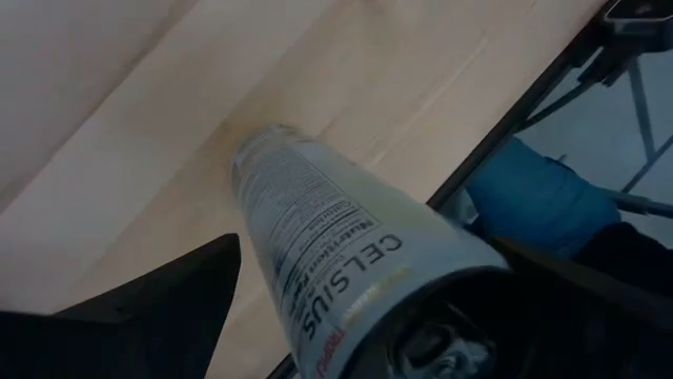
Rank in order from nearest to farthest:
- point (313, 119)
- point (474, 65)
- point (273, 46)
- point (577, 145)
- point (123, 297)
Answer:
point (123, 297) < point (273, 46) < point (313, 119) < point (474, 65) < point (577, 145)

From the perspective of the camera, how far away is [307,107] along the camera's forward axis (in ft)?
0.655

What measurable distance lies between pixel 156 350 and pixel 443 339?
57 millimetres

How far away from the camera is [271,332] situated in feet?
0.822

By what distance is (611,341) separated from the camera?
0.066 meters

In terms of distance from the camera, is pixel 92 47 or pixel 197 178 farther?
pixel 197 178

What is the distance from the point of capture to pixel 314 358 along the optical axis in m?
0.066

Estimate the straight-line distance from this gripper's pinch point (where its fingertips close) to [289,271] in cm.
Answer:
3.5

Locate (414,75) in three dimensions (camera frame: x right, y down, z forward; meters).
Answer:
(0.050, -0.077, 0.221)

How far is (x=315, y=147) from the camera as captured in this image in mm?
131

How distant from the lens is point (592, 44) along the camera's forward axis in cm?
25.1

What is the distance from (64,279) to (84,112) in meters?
0.091

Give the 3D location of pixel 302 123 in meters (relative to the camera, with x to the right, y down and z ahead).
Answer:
(-0.022, -0.041, 0.202)

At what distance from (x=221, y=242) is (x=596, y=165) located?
7.570 ft

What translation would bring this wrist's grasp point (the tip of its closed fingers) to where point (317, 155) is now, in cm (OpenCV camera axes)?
(-1.8, -3.2, 1.2)

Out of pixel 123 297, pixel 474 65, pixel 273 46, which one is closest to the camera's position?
pixel 123 297

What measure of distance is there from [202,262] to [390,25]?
180 millimetres

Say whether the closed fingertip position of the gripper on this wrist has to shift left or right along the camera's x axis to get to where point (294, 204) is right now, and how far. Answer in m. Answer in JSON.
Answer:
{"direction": "left", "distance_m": 0.023}

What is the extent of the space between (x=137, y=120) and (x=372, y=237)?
147 millimetres

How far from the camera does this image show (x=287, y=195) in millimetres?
102

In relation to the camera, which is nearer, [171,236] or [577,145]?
[171,236]

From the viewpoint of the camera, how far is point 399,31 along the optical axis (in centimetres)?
20.6

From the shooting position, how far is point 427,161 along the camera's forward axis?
253 millimetres

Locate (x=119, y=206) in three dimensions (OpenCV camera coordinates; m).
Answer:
(-0.115, 0.007, 0.177)

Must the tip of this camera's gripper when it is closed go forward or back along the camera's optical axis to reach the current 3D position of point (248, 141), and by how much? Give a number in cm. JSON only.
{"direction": "forward", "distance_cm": 6.9}

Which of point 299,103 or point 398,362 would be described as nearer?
point 398,362
